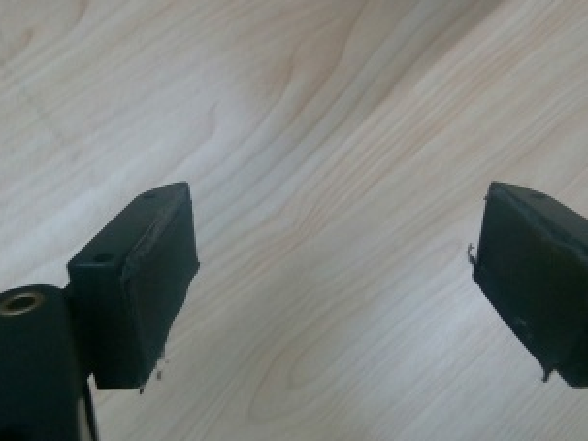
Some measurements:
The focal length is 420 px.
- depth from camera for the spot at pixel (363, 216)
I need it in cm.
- 20.5cm
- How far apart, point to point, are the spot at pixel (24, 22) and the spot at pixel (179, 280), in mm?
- 214mm
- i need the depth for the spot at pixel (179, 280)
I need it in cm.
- 9.8cm
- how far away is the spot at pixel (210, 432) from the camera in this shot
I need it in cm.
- 17.9cm
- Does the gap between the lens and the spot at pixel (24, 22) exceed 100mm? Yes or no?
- yes
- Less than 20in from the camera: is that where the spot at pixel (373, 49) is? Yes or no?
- yes
